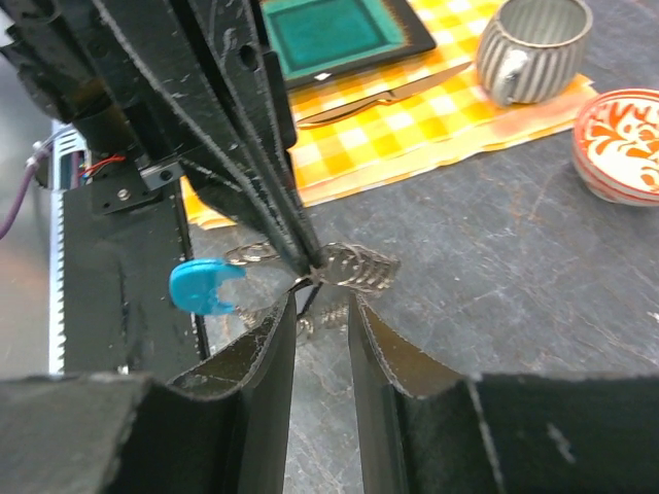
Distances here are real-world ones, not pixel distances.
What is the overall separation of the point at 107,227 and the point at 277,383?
37.2 centimetres

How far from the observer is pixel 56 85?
0.33 m

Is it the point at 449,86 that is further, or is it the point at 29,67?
the point at 449,86

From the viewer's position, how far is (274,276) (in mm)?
360

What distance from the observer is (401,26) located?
48.2 cm

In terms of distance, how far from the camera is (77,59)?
246mm

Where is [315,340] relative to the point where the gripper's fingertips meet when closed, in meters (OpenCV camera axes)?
(-0.008, 0.055, 0.182)

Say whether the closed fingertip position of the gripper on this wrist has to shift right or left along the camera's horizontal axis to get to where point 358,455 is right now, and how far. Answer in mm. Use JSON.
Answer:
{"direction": "right", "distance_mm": 24}

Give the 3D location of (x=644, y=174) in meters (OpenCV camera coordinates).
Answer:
(0.286, -0.066, 0.360)

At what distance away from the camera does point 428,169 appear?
0.40 meters

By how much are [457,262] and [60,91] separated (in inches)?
14.50

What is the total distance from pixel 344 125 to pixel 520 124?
182 mm

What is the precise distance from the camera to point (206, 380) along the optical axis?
0.07 m

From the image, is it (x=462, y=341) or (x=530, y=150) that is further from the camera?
(x=530, y=150)

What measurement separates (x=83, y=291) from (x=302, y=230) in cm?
30.6

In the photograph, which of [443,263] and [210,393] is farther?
[443,263]

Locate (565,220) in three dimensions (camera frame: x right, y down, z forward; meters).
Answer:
(0.215, -0.025, 0.361)

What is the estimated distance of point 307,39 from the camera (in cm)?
49.4

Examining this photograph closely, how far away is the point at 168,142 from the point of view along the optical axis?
174mm

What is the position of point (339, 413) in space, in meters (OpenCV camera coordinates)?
(0.009, 0.125, 0.304)

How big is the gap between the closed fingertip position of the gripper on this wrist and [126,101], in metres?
0.11

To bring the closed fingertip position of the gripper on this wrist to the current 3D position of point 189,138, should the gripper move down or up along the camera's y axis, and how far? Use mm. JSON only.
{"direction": "up", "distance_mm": 68}

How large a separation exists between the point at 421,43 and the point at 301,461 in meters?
0.45

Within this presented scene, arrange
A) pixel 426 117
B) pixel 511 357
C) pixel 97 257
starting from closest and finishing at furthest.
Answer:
pixel 511 357 < pixel 97 257 < pixel 426 117

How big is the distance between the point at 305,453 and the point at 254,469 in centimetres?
25.3

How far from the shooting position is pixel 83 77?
0.850 ft

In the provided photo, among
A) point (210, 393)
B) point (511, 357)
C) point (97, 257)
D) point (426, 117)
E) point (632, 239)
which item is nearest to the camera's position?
point (210, 393)
